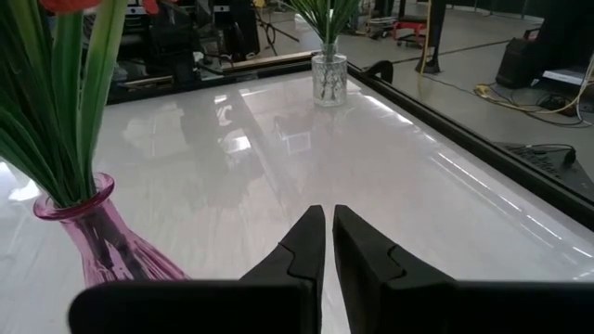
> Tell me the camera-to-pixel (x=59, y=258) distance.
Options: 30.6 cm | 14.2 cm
30.6 cm
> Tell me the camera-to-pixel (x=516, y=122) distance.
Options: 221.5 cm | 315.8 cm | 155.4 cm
221.5 cm
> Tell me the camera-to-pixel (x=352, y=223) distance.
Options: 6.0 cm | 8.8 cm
8.8 cm
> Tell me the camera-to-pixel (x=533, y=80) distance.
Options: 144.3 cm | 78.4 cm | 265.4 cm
265.4 cm
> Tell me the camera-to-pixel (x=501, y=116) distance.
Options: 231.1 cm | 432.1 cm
231.1 cm
